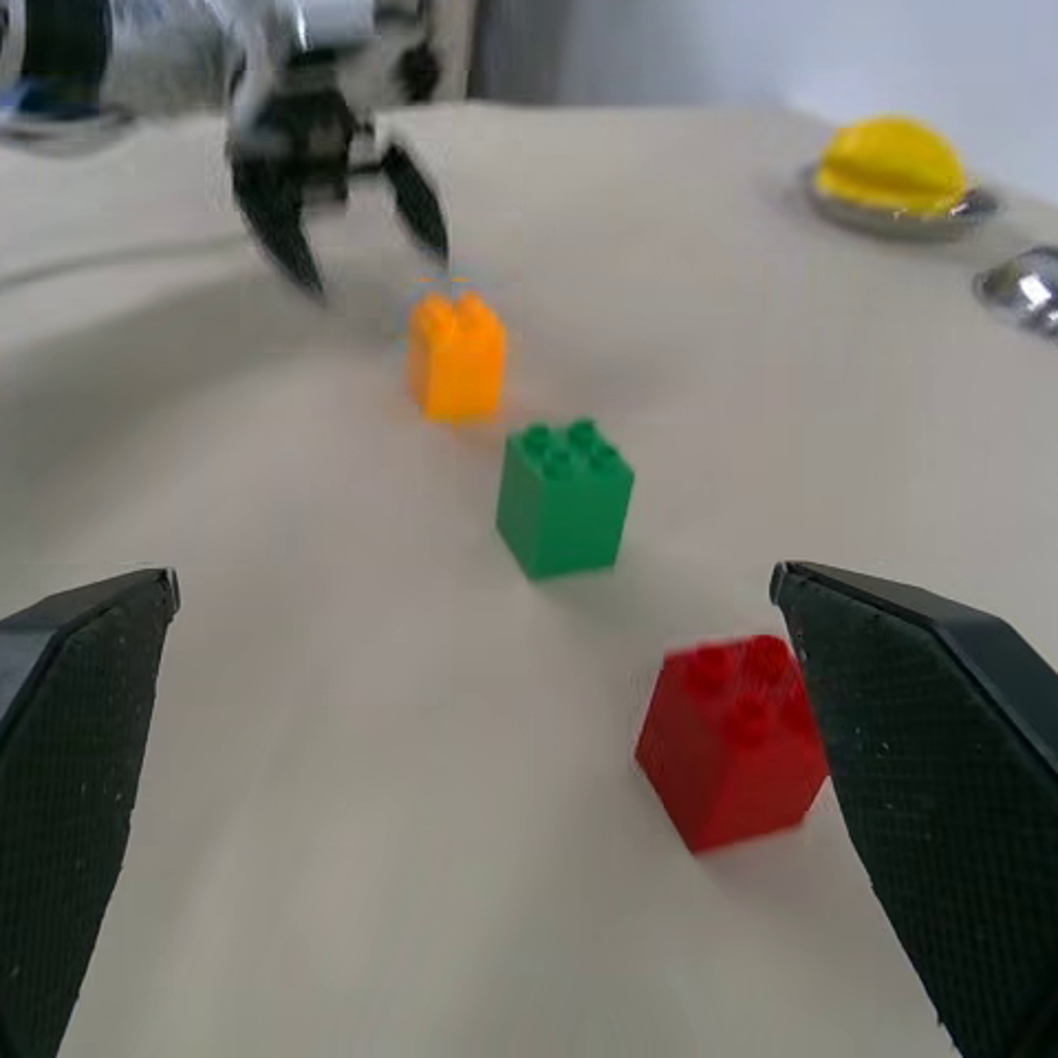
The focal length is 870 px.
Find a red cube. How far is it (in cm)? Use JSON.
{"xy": [737, 739], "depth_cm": 18.7}
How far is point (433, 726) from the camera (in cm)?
22.9
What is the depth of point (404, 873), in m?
0.195
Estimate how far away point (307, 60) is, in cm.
35.1
